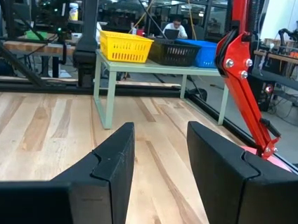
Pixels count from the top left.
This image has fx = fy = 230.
Q1. How far are the tips of the gripper jaws from the yellow bin seen at x=124, y=45 (inches)? Just the number.
A1. 17.0

